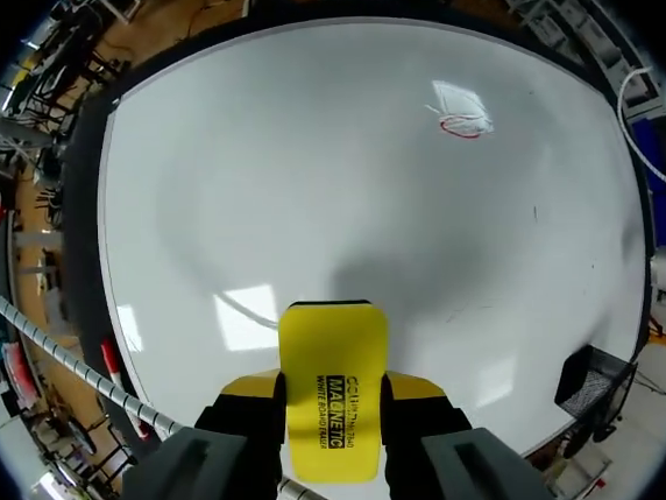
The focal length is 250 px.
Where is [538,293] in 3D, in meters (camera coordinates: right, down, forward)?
(0.201, 0.038, 0.175)

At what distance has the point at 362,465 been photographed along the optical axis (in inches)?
3.40

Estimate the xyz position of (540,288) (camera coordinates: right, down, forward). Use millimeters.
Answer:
(205, 33, 175)

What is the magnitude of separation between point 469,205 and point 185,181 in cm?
23.9

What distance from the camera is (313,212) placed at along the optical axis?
0.178 meters

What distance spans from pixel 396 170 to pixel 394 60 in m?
0.121

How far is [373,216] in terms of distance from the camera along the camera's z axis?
0.583 feet

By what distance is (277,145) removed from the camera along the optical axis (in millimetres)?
179

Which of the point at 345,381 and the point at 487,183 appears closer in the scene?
the point at 345,381

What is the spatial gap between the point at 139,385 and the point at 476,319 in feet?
1.162

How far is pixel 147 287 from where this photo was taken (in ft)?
0.592

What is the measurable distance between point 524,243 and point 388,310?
0.145 metres

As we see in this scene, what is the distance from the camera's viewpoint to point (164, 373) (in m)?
0.180

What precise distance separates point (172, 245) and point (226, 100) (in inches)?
5.45

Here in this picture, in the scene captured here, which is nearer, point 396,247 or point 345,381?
point 345,381

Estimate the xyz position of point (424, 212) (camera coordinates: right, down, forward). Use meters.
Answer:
(0.069, -0.029, 0.177)

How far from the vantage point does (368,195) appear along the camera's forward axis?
0.178 metres

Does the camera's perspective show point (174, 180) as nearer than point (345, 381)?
No

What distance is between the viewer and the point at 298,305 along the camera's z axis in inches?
4.00

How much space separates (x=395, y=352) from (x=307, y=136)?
18.3 cm

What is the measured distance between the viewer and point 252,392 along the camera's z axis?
0.254 ft
